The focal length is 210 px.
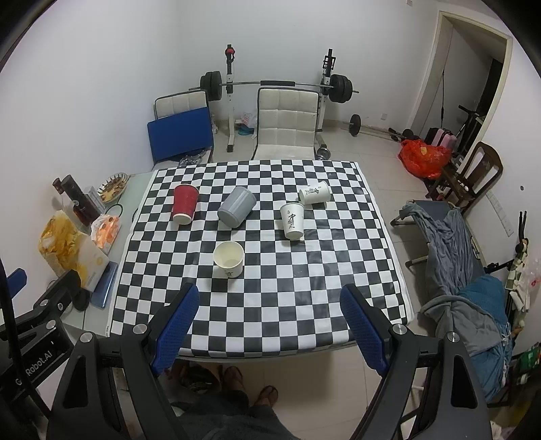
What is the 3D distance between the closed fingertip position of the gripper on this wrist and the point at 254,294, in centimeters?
42.1

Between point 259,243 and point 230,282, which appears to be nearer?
point 230,282

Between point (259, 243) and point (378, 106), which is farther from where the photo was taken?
point (378, 106)

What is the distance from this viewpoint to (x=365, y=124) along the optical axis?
2.474 meters

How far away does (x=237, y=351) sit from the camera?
0.441 m

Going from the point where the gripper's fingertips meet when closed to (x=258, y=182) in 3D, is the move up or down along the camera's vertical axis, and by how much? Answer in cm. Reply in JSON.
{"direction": "up", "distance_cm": 21.1}

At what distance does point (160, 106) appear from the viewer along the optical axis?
3.868ft

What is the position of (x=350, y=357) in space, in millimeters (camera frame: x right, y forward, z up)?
(490, 1012, -764)

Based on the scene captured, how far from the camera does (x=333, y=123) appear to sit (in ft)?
8.123

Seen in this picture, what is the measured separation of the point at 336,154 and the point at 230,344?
2177 millimetres

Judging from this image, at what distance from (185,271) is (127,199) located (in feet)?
1.497

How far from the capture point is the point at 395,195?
70.72 inches

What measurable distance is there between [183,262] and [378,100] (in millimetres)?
2961

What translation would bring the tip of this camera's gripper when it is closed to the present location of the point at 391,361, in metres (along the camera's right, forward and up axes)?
(0.048, -0.068, -0.016)

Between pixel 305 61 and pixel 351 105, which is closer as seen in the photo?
pixel 305 61

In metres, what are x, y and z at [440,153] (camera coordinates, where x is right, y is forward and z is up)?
(1.947, 1.643, 0.859)

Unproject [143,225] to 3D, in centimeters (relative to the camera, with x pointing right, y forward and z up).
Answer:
(-43.8, 64.1, 1.6)

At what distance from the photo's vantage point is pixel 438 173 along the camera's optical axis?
1.773 metres

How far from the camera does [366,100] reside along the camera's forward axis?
84.77 inches

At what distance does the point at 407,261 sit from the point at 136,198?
71.23 inches

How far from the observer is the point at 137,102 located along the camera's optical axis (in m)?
0.946

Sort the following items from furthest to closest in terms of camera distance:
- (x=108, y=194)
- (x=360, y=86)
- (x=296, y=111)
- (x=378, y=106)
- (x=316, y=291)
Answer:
(x=378, y=106), (x=360, y=86), (x=296, y=111), (x=108, y=194), (x=316, y=291)

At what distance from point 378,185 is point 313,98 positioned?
45.68 inches

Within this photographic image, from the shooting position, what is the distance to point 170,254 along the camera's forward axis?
583 millimetres

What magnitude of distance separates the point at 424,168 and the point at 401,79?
4.226ft

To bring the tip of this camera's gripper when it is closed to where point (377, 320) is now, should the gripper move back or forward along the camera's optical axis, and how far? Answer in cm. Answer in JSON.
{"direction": "back", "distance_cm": 4.6}

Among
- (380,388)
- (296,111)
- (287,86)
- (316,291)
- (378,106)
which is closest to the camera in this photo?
(380,388)
